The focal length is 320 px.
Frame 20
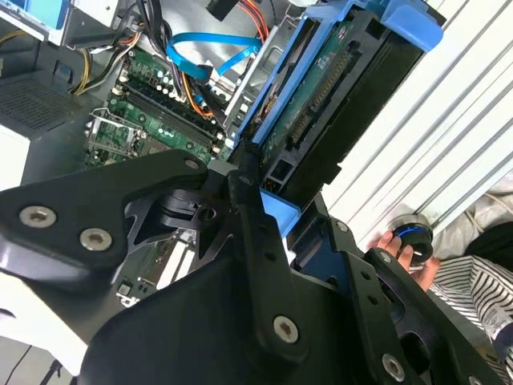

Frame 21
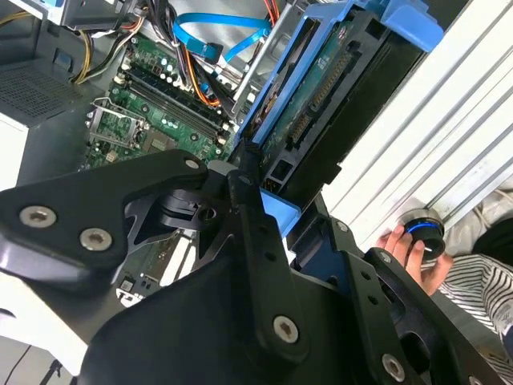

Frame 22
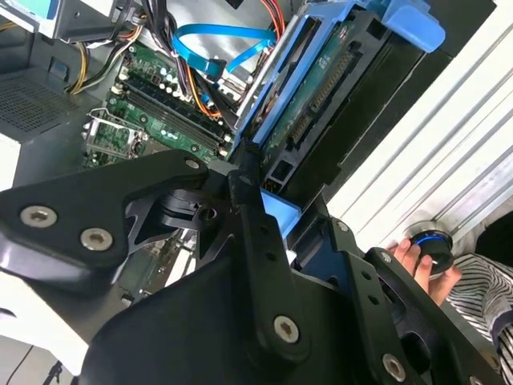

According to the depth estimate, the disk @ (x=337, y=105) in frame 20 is 11.4 cm from the camera.
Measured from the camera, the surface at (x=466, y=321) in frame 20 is 90.0 cm away.
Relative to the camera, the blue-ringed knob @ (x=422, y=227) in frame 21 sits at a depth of 46.8 cm.
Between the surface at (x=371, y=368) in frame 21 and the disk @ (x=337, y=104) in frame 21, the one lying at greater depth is the disk @ (x=337, y=104) in frame 21.
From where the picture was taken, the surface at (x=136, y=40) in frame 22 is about 37.5 cm away.
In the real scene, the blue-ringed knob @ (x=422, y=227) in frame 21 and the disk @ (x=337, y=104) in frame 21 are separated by 42.6 cm, point to point.
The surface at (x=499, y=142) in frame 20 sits 44.1 cm from the camera.
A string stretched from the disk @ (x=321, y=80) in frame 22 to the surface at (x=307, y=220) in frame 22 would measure 5.4 cm.
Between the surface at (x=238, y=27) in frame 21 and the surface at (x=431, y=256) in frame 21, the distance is 41.7 cm.
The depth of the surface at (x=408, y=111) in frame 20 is 43.2 cm.
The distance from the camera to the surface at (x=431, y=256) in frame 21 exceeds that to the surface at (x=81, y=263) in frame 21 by 40.6 cm.
